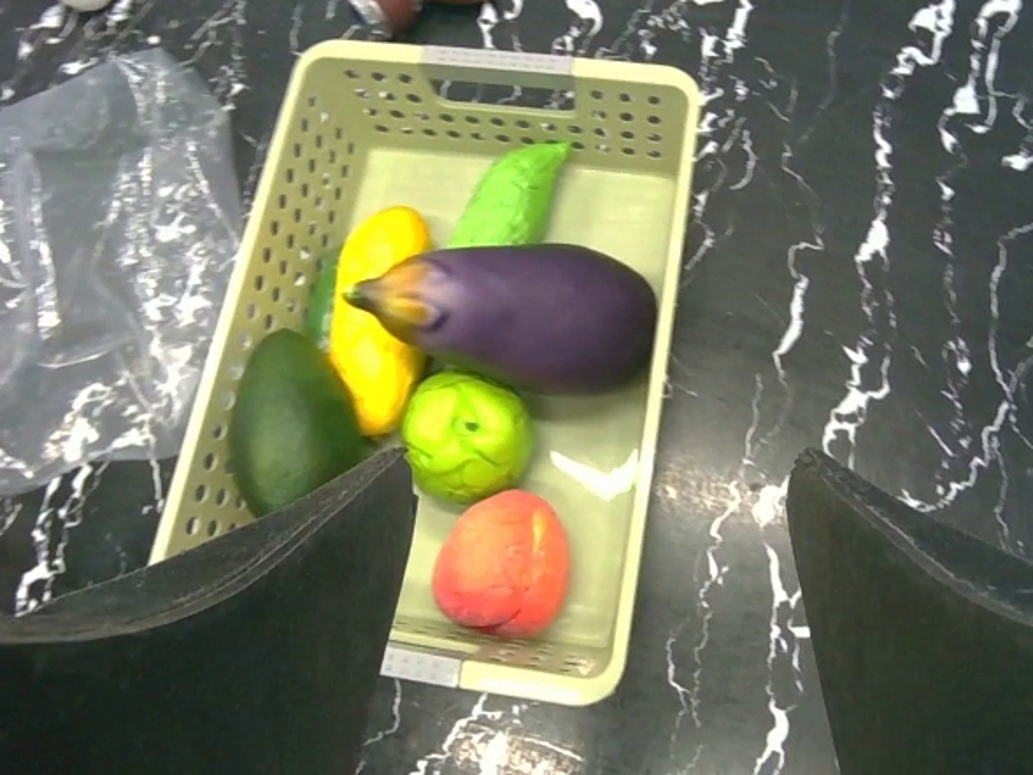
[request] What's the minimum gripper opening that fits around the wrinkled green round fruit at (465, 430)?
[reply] around 61mm
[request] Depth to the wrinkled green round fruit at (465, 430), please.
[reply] around 350mm
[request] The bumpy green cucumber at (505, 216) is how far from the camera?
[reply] around 401mm
